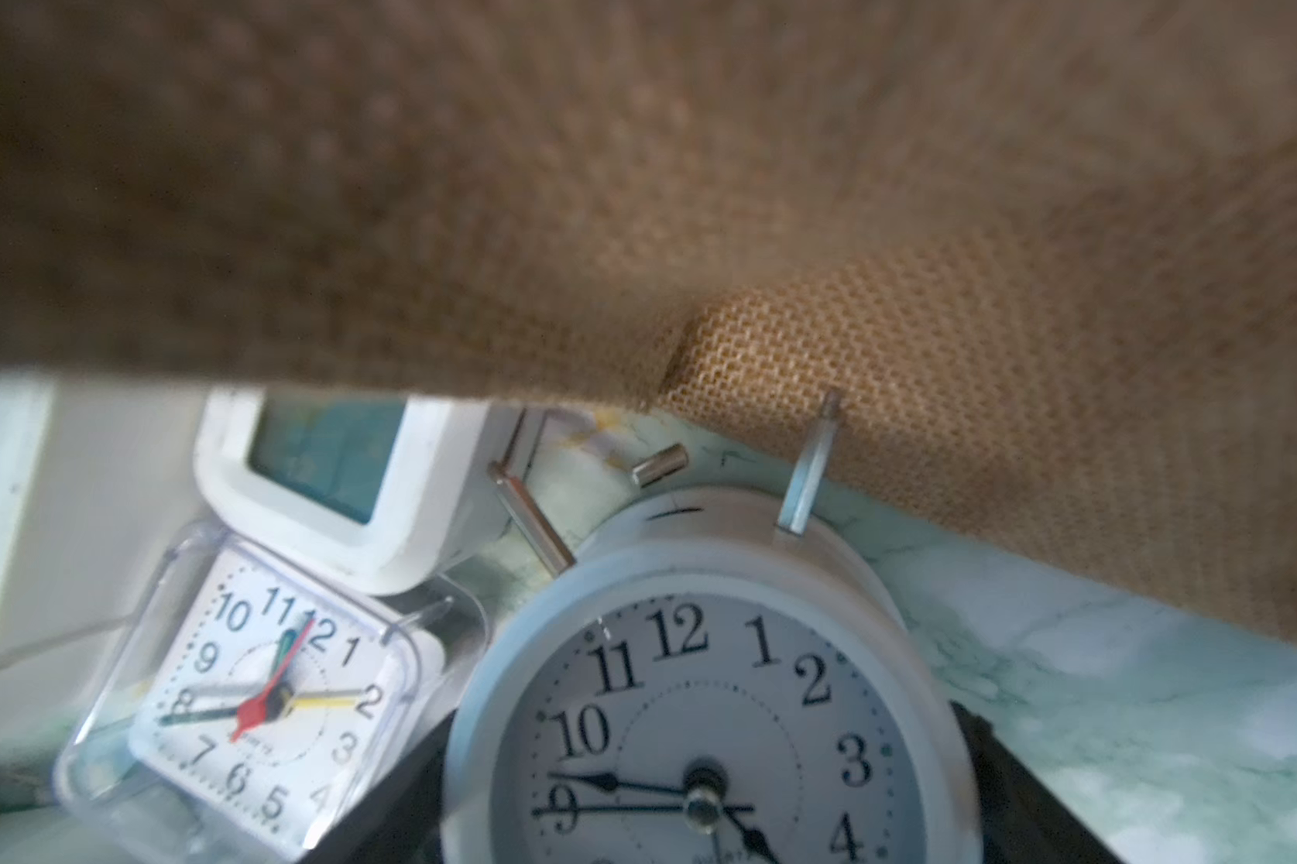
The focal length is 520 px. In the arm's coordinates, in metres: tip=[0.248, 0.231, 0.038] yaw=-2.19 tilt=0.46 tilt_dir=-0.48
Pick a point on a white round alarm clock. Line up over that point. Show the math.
White round alarm clock: pixel (687, 789)
Where the gripper would land: (686, 738)
Error right in the image ~ 0.001 m
Error up in the image ~ 0.002 m
Image right, in the arm's axes = (cos(yaw), sin(yaw)) = (cos(-2.19), sin(-2.19)) = (-0.580, -0.814)
Image up, in the arm's axes = (-sin(yaw), cos(yaw)) = (0.814, -0.580)
Move = error right * image right + error up * image up = 0.001 * (-0.580, -0.814) + 0.002 * (0.814, -0.580) = (0.001, -0.002) m
New position = tip + move = (0.248, 0.231) + (0.001, -0.002) = (0.249, 0.229) m
Length of the move = sqrt(0.001**2 + (-0.002)**2) = 0.002 m
Lined up already (within 0.02 m)? 0.002 < 0.02, so yes
